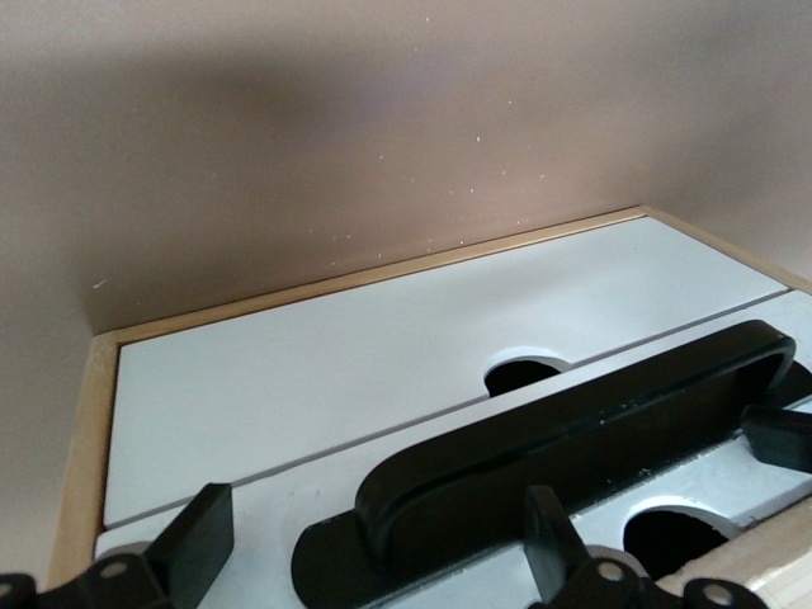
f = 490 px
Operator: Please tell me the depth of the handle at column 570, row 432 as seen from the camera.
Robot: It's 5.8 inches away.
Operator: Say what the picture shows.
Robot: A close, tilted view of wood-framed white panels with rounded cutouts and a black handle, with black gripper parts in the foreground.
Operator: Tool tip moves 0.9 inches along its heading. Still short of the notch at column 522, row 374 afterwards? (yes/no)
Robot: Yes.
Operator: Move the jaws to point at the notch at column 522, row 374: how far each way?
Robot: Correction is 2.3 inches to the right and 1.1 inches up.
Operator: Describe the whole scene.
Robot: A piece of furniture with white panels and a light wood frame stands against a plain, brownish wall speckled with small pale marks. Dark rounded openings are cut into the white panels, and a long black handle runs across the lower right. Black gripper parts reach in from the bottom and right edges of the photo.
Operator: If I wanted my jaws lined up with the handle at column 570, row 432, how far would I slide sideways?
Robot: My estimate is 2.3 inches to the right.
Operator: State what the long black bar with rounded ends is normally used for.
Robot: Gripping and pulling something open
